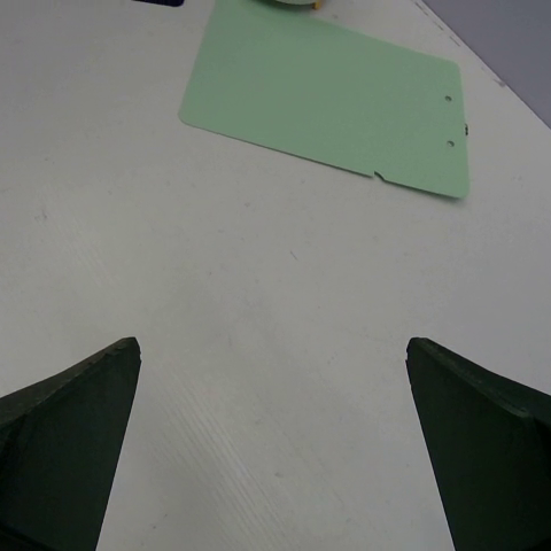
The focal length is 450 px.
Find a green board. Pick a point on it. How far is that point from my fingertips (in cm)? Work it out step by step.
Where the fingertips would meet: pixel (272, 349), depth: about 14.9 cm
Green board: pixel (287, 80), depth: about 48.8 cm
Ahead = object depth - fingertip depth = 48.8 - 14.9 = 33.9 cm
Right of the fingertips: about 1.1 cm
Down from the fingertips: about -23.8 cm
Straight-line distance = sqrt(ahead^2 + right^2 + down^2) = sqrt(33.9^2 + 1.1^2 + (-23.8)^2) = 41.4 cm
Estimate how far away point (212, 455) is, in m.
0.315
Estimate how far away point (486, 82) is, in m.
0.585
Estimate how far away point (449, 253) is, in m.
0.449
